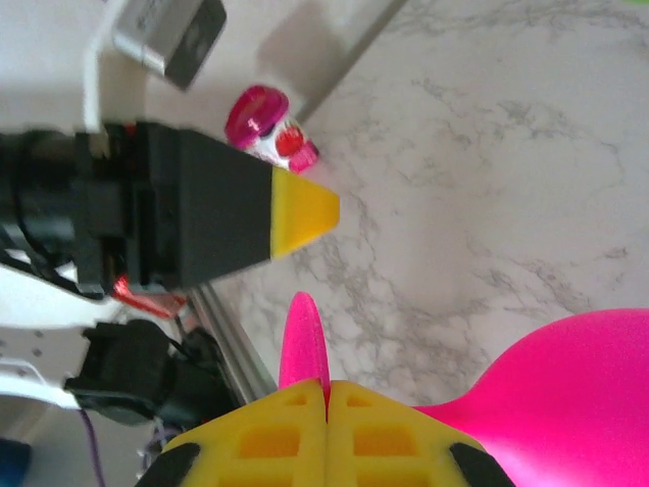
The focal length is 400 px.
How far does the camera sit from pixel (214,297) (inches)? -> Maybe 21.7 inches.
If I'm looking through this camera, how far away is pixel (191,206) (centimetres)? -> The depth is 14.3 centimetres.
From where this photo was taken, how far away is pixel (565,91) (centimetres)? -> It's roughly 37.4 centimetres from the lens.
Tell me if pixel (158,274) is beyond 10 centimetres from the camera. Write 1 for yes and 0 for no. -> 1
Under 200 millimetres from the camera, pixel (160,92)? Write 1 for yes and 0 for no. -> 0
